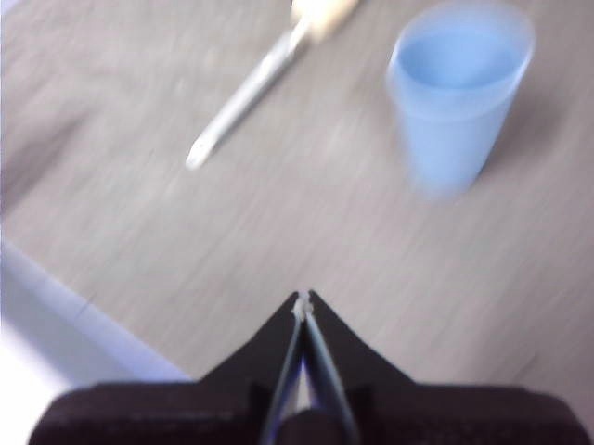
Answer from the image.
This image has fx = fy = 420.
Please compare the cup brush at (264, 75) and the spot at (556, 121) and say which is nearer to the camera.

the spot at (556, 121)

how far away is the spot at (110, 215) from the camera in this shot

417 millimeters

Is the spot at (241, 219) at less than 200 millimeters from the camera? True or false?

false

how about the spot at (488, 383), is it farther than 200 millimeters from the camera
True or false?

true

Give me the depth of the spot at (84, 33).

607 millimeters

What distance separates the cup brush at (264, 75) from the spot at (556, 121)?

288 millimeters

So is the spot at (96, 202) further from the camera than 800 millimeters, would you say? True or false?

false

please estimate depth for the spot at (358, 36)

463 millimeters

